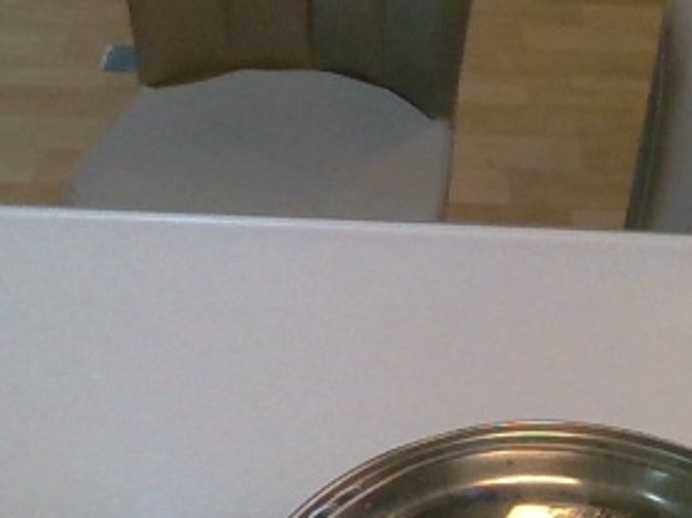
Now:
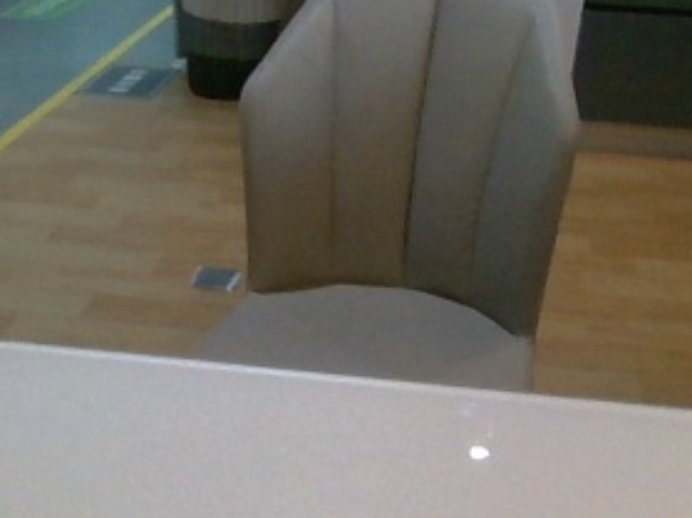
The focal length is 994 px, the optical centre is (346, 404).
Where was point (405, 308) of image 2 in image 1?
[314, 93]
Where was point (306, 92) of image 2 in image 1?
out of view
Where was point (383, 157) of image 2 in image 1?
out of view
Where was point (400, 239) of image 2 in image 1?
[303, 14]
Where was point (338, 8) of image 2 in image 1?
out of view
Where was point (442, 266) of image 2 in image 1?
[351, 43]
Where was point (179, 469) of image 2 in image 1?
[15, 343]
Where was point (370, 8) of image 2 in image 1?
out of view
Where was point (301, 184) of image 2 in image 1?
out of view
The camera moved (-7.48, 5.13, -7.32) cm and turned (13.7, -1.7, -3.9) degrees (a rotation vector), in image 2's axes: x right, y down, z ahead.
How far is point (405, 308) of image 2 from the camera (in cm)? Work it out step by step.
Same point in image 1: (314, 93)
Lens distortion: small
Corrected for the turn = (314, 93) rotated by (-13.7, 1.7, 3.9) degrees = (357, 340)
Shift in x = 357 - 405 = -48 px
Pixels from centre = 357 - 346 = 11 px
Depth = (focal length * move right - pixels from centre * move ahead) / shift = (994 * (-7.48) - 11 * (-7.32)) / (-48) = (-7435.12 - (-80.52)) / (-48) = -7354.6 / (-48) = 153.2 cm
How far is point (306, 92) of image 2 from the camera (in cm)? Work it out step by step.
Same point in image 1: out of view, so can't triangulate
Estimated depth ≈ 136.5 cm
